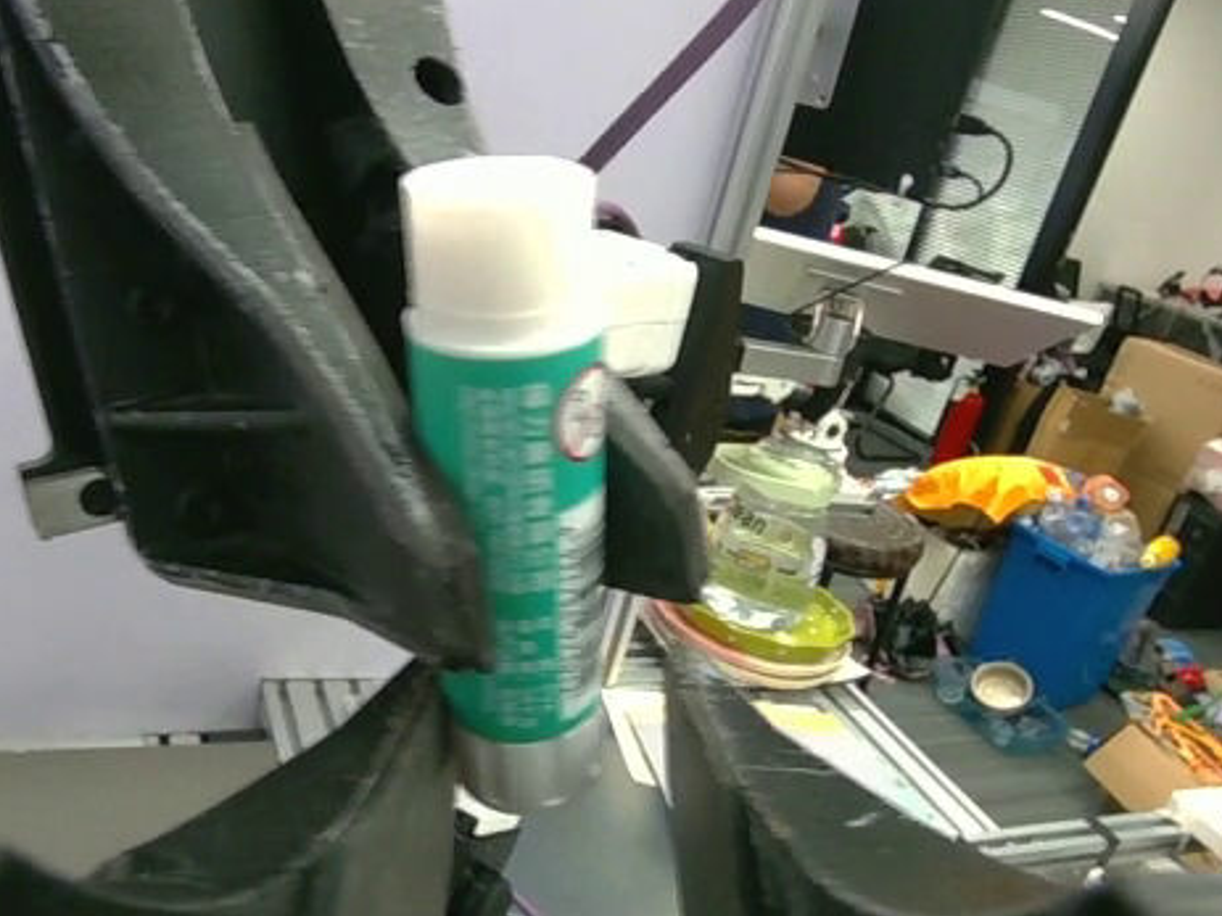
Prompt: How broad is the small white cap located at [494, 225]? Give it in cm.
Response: About 1.7 centimeters

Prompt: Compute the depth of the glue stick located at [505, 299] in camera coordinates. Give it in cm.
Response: About 9.3 centimeters

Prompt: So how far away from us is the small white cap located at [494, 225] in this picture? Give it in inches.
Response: About 3.6 inches

